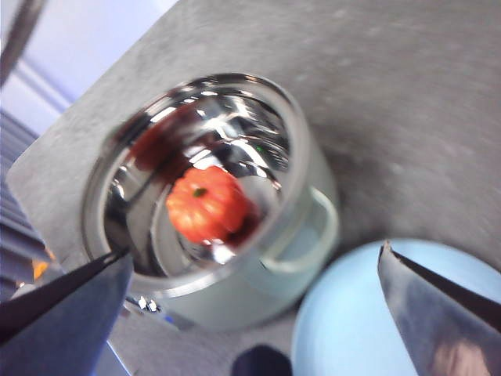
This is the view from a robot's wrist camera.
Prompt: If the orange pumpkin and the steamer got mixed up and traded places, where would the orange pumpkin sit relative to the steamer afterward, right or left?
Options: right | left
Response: right

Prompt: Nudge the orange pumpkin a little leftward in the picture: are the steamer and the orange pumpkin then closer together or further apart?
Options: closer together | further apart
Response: further apart

